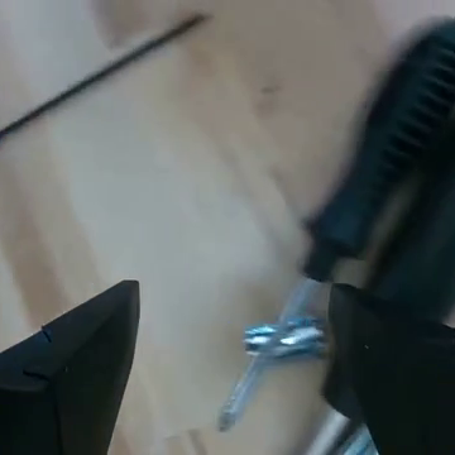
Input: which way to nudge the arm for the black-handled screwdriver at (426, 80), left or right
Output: Pretty sure it's right.
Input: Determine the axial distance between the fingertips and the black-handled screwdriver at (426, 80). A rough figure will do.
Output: Still 4 cm.
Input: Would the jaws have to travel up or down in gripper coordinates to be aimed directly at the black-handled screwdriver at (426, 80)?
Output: It's up in the gripper's frame.
